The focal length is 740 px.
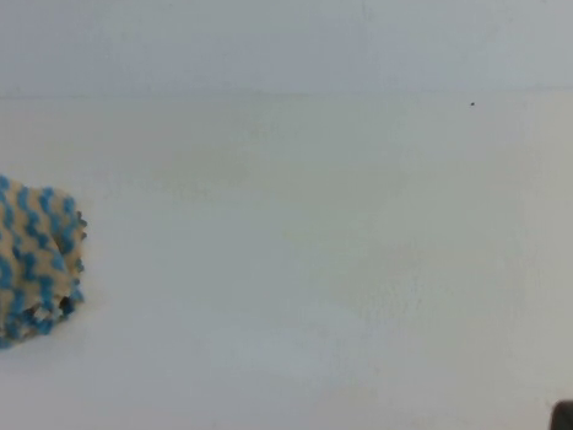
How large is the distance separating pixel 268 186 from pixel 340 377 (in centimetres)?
17.9

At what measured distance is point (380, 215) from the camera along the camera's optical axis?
19.42 inches

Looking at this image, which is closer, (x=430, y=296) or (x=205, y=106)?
(x=430, y=296)

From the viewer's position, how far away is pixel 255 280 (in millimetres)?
429

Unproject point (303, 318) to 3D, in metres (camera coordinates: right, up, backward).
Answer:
(0.009, -0.057, -0.406)

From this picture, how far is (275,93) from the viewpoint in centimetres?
62.5

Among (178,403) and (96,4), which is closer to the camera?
(178,403)

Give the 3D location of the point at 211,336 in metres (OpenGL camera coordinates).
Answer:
(-0.040, -0.064, -0.390)

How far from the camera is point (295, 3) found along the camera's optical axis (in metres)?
0.583

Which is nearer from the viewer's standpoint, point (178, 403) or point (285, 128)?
point (178, 403)

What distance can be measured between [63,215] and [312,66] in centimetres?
25.9

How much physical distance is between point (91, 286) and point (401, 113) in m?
0.314

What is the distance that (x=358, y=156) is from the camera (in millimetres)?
556

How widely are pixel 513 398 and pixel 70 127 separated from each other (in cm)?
37.2

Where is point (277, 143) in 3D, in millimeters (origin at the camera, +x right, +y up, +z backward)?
(-6, 55, -565)

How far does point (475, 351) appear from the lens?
1.294 feet

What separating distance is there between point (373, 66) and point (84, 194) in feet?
0.881

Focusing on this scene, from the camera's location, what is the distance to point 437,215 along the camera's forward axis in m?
0.498

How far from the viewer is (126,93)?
0.605m

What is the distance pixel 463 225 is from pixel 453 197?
0.034 meters

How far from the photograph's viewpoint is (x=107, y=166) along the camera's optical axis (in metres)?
0.521
